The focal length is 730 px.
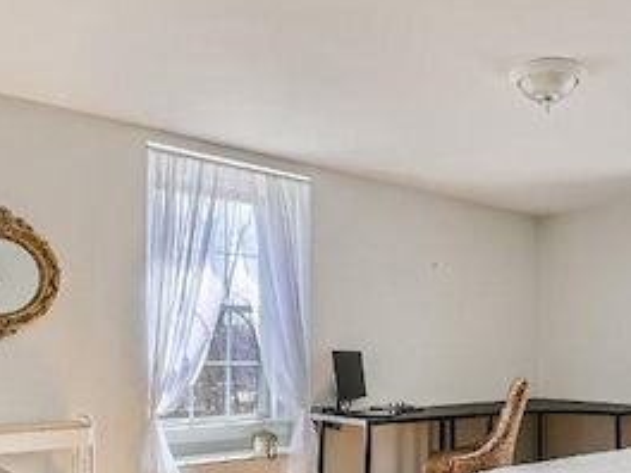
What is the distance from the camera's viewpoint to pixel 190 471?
14.0 feet

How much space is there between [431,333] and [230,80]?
8.66 ft

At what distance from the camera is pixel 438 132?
4040 mm

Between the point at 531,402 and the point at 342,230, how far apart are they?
206 centimetres

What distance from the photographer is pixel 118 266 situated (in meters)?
4.19

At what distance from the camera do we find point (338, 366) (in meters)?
4.72

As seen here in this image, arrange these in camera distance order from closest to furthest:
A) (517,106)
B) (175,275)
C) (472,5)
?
(472,5), (517,106), (175,275)

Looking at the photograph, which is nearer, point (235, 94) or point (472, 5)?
point (472, 5)

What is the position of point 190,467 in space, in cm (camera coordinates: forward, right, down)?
(426, -70, 134)

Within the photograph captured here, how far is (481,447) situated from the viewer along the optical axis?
4.21 meters

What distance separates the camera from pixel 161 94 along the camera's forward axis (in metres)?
3.78

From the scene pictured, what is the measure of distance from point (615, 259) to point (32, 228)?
158 inches

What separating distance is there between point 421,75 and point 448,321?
2.66 metres

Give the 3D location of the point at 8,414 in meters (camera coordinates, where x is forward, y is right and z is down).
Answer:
(3.75, -1.43, 0.88)

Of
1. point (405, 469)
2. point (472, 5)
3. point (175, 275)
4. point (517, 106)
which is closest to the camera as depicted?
point (472, 5)

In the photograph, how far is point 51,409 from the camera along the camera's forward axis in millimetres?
3866

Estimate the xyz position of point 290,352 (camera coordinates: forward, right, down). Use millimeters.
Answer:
(4608, -136, 738)

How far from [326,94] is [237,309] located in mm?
1597

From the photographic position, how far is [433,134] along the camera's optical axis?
409 cm

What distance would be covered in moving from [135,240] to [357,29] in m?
1.95

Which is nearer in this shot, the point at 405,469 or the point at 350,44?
the point at 350,44

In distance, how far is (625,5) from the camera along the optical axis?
98.1 inches

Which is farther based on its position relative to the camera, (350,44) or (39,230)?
(39,230)
